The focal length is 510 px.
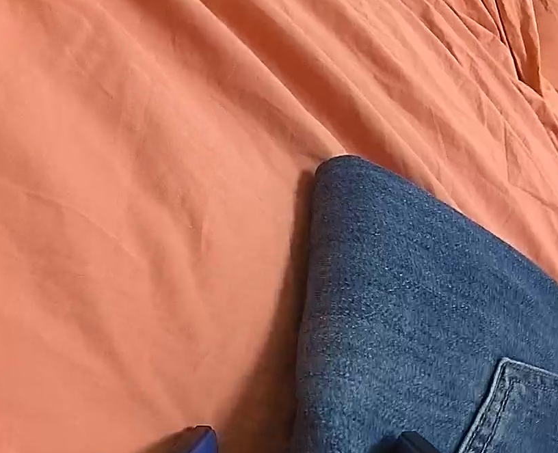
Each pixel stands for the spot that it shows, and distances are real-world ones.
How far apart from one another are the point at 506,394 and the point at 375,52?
26.2 centimetres

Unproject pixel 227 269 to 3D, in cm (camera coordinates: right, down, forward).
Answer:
(-1.7, 1.4, 16.7)

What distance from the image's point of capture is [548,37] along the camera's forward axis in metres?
0.838

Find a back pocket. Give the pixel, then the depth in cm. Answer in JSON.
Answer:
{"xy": [530, 410], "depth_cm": 17.2}

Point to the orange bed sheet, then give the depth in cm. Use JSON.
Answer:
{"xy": [31, 137], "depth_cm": 14.2}

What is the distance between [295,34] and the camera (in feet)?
0.861

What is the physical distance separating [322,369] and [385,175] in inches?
3.97

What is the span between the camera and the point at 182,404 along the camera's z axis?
135 mm

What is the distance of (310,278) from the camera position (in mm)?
184

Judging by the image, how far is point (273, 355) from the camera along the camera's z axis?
163 millimetres

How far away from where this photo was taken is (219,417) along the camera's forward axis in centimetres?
14.0

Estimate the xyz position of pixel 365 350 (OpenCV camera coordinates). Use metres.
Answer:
(0.027, 0.038, 0.153)

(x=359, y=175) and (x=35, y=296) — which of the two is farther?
(x=359, y=175)

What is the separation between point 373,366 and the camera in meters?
0.149

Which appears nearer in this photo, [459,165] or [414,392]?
[414,392]

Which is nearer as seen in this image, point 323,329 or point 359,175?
point 323,329

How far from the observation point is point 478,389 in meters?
0.166

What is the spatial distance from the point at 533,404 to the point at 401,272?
0.077 meters

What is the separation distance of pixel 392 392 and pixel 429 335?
3.3 cm
